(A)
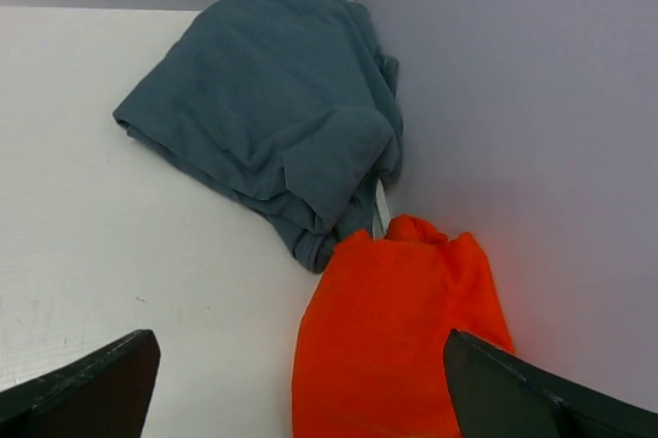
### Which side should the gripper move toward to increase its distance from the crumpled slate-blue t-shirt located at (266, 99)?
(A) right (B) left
A

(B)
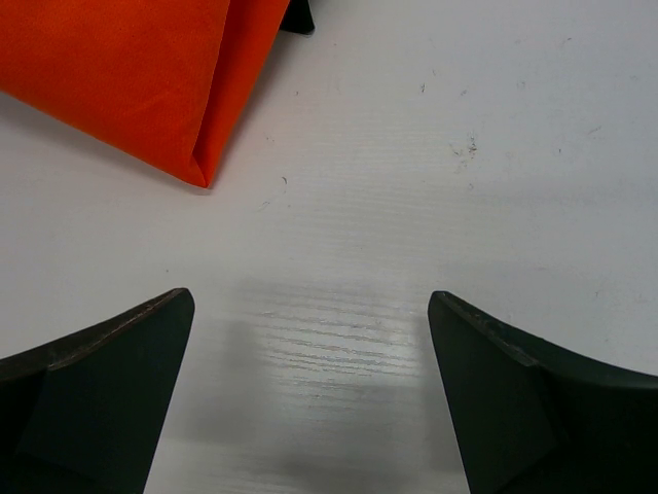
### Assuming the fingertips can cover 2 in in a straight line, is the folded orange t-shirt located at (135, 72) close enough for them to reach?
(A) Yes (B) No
B

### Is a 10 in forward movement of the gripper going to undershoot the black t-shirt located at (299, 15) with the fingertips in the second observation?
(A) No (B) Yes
A

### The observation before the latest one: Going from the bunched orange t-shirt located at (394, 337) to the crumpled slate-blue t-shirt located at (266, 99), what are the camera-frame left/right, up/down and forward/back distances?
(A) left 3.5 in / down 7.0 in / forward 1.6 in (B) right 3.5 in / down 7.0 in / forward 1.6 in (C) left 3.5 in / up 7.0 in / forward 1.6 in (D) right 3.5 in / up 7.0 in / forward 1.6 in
C

